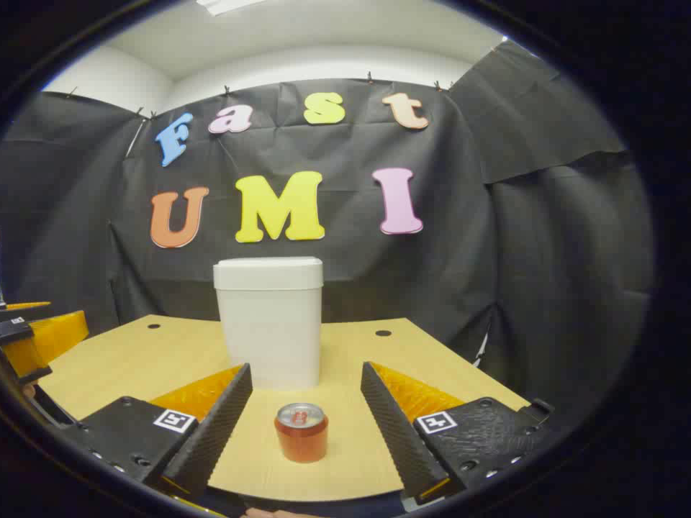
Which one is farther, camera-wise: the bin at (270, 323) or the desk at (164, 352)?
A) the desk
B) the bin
A
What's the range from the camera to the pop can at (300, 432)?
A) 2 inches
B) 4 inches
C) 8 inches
C
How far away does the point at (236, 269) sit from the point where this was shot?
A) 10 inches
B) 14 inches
B
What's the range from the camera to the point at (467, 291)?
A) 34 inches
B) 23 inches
A
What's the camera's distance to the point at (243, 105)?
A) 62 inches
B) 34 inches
B
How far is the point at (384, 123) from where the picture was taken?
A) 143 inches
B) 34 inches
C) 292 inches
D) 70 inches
B
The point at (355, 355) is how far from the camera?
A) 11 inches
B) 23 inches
B
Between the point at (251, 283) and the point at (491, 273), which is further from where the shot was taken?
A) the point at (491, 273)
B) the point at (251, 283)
A
